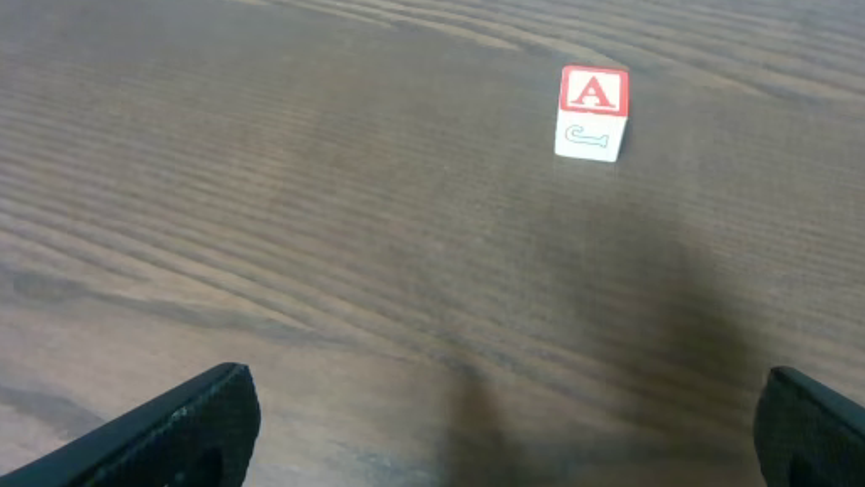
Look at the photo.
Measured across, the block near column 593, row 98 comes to 2.9 cm.
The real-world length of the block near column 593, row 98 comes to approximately 4.1 cm.
